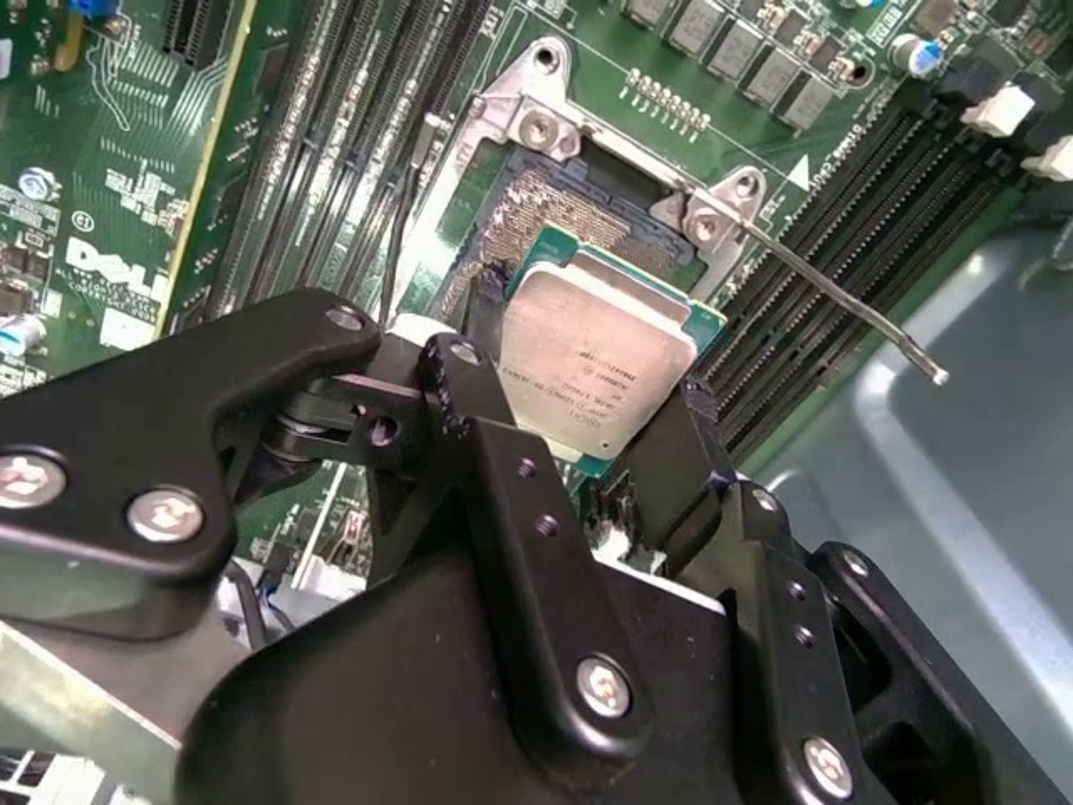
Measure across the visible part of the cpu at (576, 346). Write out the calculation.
Actual span: about 4.2 cm
Edge pixels: (505, 307), (666, 397)
Apparent span = sqrt((666 - 505)^2 + (397 - 307)^2) = 184 px
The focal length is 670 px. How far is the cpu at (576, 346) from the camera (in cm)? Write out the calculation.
Depth = focal length * actual span / apparent span = 670 * 4.2 / 184 = 15.3 cm
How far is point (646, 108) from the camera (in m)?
0.150
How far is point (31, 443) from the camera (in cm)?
6.0
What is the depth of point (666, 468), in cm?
14.2
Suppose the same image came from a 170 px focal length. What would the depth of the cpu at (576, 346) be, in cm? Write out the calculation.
Depth = focal length * actual span / apparent span = 170 * 4.2 / 184 = 3.9 cm
